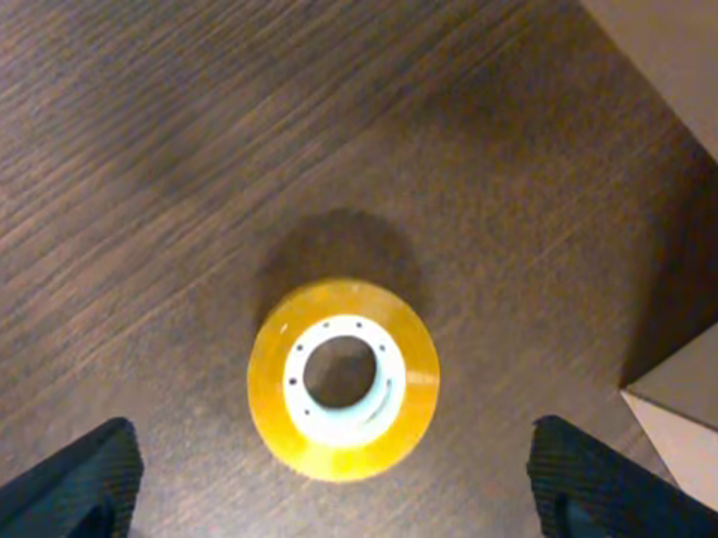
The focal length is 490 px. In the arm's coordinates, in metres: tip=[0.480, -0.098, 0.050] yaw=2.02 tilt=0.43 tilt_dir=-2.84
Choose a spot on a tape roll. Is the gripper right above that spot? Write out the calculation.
Tape roll: at (344, 443)
Where the gripper would land: (324, 369)
Gap right in the image ~ 0.005 m
Gap up in the image ~ -0.017 m
Image right, in the arm's axes = (cos(yaw), sin(yaw)) = (cos(2.02), sin(2.02)) = (-0.434, 0.901)
Image up, in the arm's axes = (-sin(yaw), cos(yaw)) = (-0.901, -0.434)
Move = gap right * image right + gap up * image up = 0.005 * (-0.434, 0.901) + (-0.017) * (-0.901, -0.434) = (0.013, 0.012) m
Goal = tip + move = (0.480, -0.098) + (0.013, 0.012) = (0.493, -0.086) m
Distance to move = sqrt(0.013**2 + 0.012**2) = 0.018 m
Lined up (within 0.02 m)? 0.018 < 0.02, so yes
